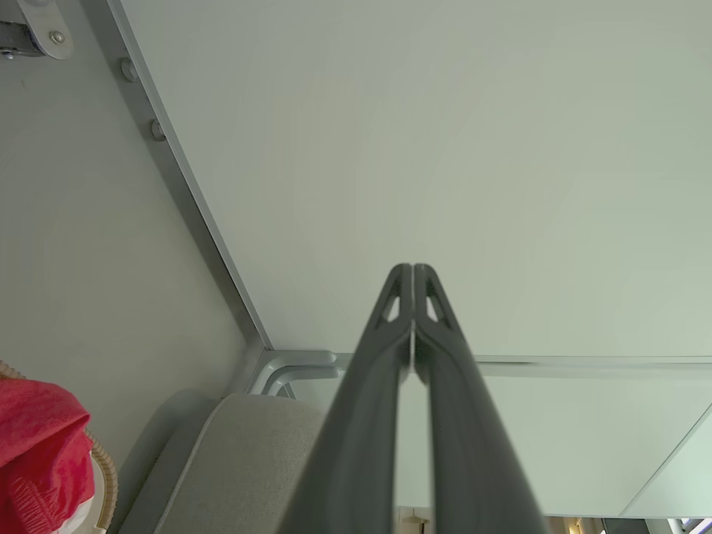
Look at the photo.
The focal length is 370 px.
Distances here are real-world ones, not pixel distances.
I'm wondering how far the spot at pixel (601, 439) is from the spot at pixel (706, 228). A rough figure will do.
748 millimeters
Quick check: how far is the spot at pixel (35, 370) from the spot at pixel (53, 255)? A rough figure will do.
148 millimeters
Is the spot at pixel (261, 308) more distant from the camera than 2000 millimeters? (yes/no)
No
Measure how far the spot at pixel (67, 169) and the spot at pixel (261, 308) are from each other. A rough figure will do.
445 millimeters
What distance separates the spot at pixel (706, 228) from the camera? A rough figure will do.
531 millimeters
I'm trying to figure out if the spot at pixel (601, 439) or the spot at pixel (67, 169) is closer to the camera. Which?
The spot at pixel (67, 169)
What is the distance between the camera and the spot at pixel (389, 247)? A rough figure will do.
690 millimeters
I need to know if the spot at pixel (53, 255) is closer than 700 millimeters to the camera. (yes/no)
Yes
